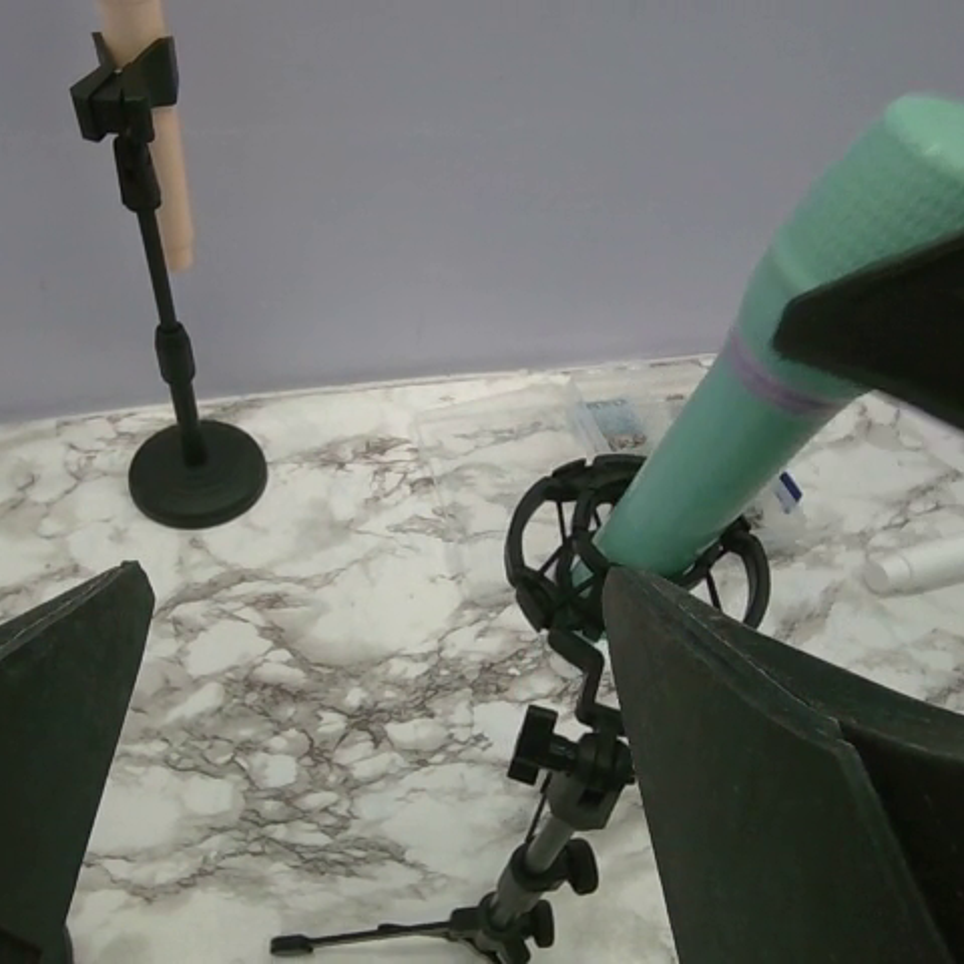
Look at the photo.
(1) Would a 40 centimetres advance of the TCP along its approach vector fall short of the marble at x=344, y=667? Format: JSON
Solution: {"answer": false}
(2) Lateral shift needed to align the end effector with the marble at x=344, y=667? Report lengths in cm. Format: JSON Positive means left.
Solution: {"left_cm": 4.2}
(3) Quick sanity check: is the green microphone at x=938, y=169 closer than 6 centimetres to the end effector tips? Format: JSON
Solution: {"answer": false}
